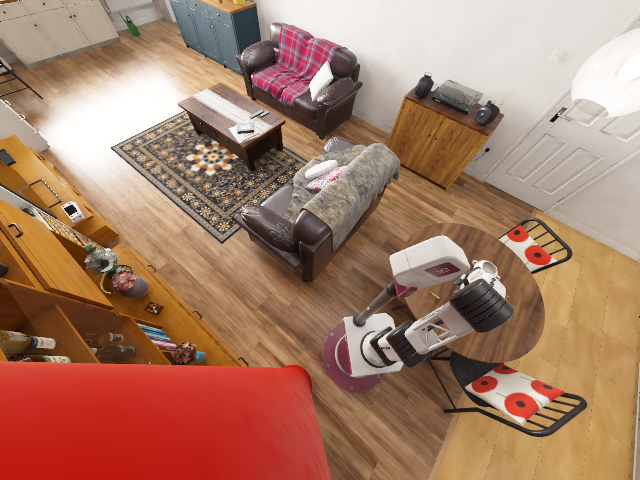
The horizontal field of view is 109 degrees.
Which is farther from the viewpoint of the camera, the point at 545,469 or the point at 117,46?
the point at 117,46

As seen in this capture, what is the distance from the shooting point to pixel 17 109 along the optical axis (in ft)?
11.198

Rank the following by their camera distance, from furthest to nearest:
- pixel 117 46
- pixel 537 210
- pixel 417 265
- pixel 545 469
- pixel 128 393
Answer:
1. pixel 117 46
2. pixel 537 210
3. pixel 545 469
4. pixel 417 265
5. pixel 128 393

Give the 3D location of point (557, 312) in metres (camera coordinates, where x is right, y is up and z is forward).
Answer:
(2.437, -0.744, 2.351)

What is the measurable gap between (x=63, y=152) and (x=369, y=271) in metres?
4.259

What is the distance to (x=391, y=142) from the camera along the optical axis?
3.083m

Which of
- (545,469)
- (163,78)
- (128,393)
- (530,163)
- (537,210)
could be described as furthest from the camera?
(163,78)

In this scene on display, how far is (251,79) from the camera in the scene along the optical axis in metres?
3.462

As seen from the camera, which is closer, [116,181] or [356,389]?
[356,389]

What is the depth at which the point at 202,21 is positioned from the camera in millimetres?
3830

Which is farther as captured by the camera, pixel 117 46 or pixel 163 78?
pixel 117 46

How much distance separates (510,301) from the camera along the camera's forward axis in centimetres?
159.7

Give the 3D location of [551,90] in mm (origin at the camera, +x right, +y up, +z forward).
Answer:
(2260, 1460, 2237)

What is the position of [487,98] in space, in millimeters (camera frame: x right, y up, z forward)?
(1888, 1595, 2583)

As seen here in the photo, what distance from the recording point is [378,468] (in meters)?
1.694

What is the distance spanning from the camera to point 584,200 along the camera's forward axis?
104.25 inches

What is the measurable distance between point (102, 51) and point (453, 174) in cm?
659.2

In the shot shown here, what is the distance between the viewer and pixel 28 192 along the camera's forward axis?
2035 mm

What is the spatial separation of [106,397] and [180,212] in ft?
10.114

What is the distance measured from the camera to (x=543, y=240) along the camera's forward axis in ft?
9.125

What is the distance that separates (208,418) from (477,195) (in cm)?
375.3

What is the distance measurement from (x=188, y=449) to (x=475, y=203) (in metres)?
3.647

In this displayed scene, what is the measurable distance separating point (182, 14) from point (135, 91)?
1.646 metres
